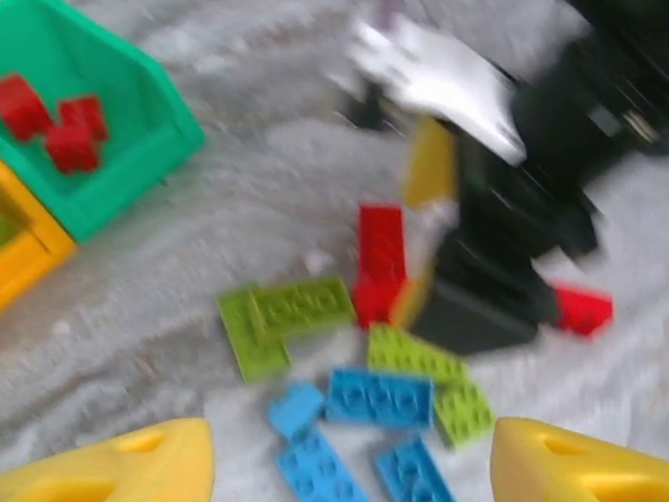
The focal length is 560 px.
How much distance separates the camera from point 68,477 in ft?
0.235

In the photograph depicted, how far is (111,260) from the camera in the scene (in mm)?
402

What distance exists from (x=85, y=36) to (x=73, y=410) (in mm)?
266

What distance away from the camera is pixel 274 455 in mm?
344

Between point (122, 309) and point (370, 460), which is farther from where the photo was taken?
point (122, 309)

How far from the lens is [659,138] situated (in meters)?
0.197

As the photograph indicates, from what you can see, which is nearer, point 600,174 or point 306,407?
point 600,174

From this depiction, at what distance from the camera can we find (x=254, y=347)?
364 millimetres

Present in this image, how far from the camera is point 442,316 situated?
0.735ft

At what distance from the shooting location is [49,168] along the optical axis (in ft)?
1.418

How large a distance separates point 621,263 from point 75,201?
1.300 feet

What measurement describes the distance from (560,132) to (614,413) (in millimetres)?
241

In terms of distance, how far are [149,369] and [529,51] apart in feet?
1.445

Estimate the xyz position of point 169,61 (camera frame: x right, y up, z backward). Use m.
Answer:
(-0.148, 0.170, -0.499)

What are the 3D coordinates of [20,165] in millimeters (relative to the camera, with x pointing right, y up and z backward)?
(-195, 53, -345)

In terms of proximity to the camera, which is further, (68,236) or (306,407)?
(68,236)

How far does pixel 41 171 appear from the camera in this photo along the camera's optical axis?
430 mm
